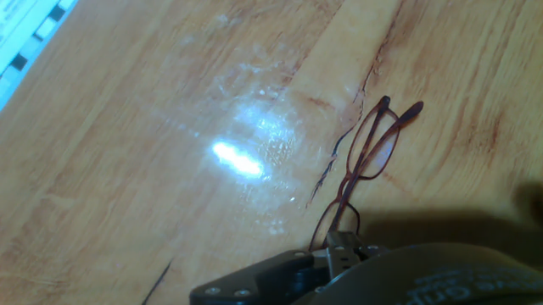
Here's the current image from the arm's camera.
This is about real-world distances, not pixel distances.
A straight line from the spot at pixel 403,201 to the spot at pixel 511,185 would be 7.2 cm long.
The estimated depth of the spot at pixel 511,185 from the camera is 25.8 cm.
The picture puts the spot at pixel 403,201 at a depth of 26.2 cm.
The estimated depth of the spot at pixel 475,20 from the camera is 26.7 cm.
